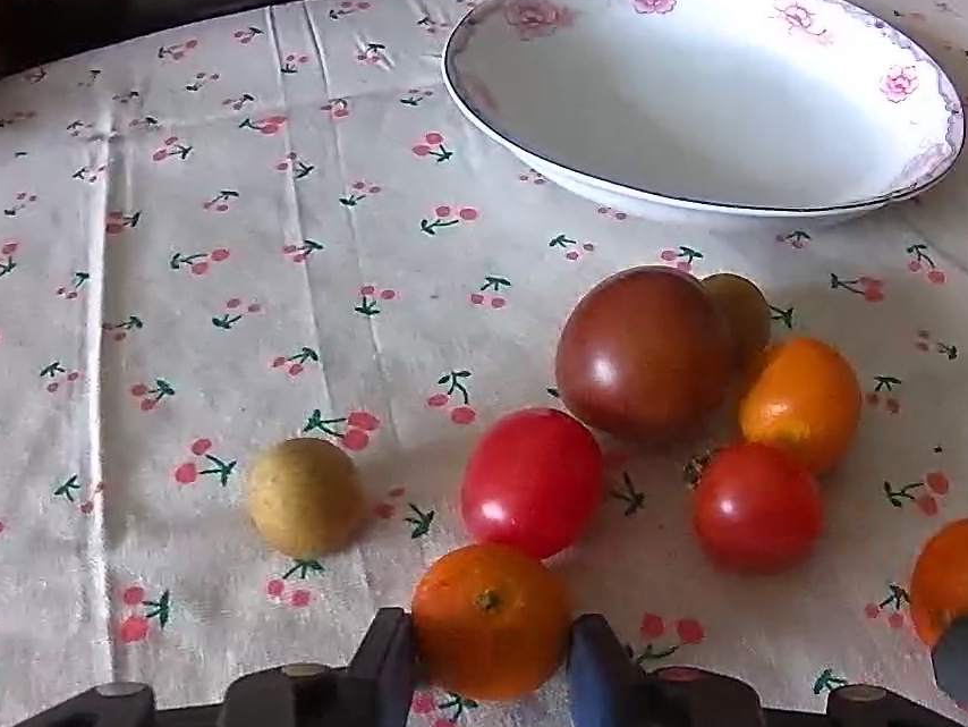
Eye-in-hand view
Q: Locate an orange fruit with one point.
A: (803, 400)
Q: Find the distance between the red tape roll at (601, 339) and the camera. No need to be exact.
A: not found
Q: At which pixel can you see a small mandarin, and how far away, in centimetres?
A: (493, 619), 15 centimetres
